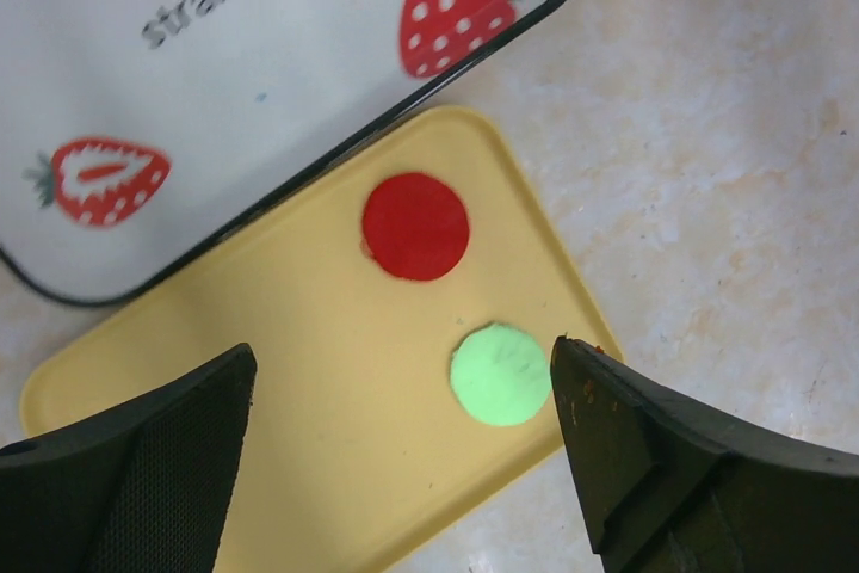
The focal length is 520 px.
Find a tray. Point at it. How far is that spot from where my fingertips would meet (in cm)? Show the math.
Where the fingertips would meet: pixel (410, 353), depth ≈ 14.9 cm
Tray: pixel (371, 460), depth ≈ 31.9 cm
Forward = object depth - fingertip depth = 31.9 - 14.9 = 17.0 cm
Right of the fingertips ≈ -2.4 cm
Down from the fingertips ≈ 8.8 cm
Total distance = √(forward² + right² + down²) = √(17.0² + (-2.4)² + 8.8²) = 19.3 cm
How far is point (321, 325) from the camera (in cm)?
30.2
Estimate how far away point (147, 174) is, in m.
0.27
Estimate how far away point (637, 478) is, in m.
0.09
